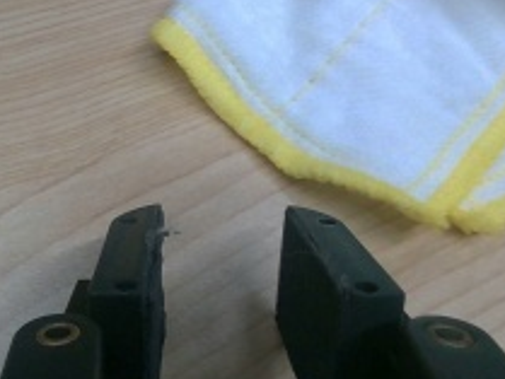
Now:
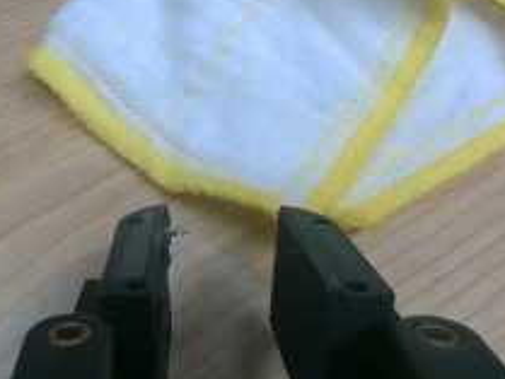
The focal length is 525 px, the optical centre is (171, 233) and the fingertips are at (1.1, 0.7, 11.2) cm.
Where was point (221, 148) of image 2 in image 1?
[345, 138]
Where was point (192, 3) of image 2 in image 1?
out of view
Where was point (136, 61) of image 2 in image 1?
[263, 43]
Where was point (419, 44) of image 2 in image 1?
out of view
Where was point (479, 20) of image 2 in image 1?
out of view
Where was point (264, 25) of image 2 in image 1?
[396, 19]
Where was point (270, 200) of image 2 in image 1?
[399, 194]
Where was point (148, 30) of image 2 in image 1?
[275, 14]
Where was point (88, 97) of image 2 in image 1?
[212, 75]
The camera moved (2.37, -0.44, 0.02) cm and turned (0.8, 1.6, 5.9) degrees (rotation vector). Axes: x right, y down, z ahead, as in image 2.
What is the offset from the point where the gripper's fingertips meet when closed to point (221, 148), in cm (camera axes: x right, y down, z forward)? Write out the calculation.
Match in image 1: (345, 138)
Lens distortion: small
With the camera's turn undone = (345, 138) rotated by (-0.8, -1.6, -5.9) degrees = (318, 130)
Parallax in x = 318 - 221 = 97 px
Pixels from centre = 318 - 171 = 147 px
Depth = (focal length * move right - pixels from centre * move ahead) / parallax = (525 * 2.37 - 147 * 0.02) / 97 = (1244.25 - 2.94) / 97 = 1241.31 / 97 = 12.8 cm
Right of the camera = (x - centre x) * depth / focal length = (221 - 171) * 12.8 / 525 = 1.2 cm
Down from the camera = (y - centre y) * depth / focal length = (148 - 233) * 12.8 / 525 = -2.1 cm
Offset = (right, down, depth) - fingertips = (1.2, -2.1, 12.8) - (1.1, 0.7, 11.2) = (0.1, -2.8, 1.6) cm
Between the fingers? no
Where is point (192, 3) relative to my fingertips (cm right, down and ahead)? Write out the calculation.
Match in image 1: out of view, so can't triangulate
Depth ~ 14.0 cm
Right of the camera = (x - centre x) * depth / focal length = (192 - 171) * 14.0 / 525 = 0.6 cm
Down from the camera = (y - centre y) * depth / focal length = (3 - 233) * 14.0 / 525 = -6.1 cm
Offset = (right, down, depth) - fingertips = (0.6, -6.1, 14.0) - (1.1, 0.7, 11.2) = (-0.5, -6.8, 2.8) cm
Between the fingers? no
